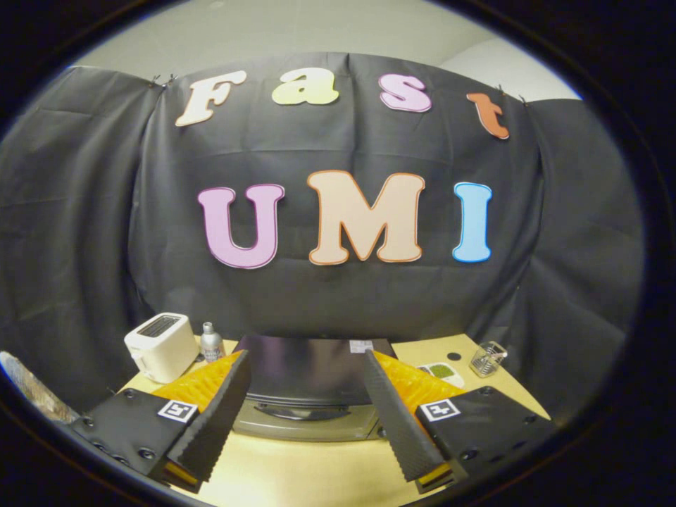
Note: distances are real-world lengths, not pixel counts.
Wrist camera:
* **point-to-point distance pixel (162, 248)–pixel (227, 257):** 28.3 centimetres
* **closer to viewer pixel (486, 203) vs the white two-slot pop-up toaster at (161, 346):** The white two-slot pop-up toaster at (161, 346)
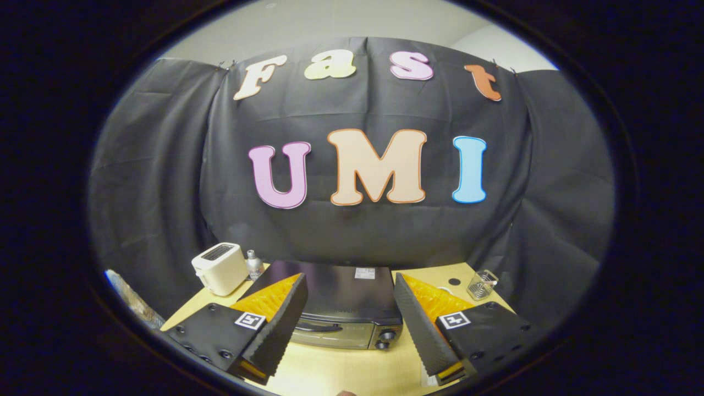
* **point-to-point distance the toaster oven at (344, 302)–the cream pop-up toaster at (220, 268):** 46.0 centimetres
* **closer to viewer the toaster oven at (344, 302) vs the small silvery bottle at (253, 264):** The toaster oven
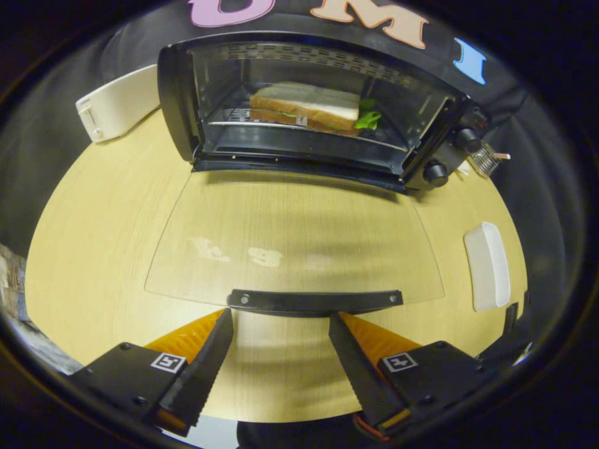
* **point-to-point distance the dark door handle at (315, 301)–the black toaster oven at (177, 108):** 22.5 centimetres
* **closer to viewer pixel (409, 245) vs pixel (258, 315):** Pixel (258, 315)
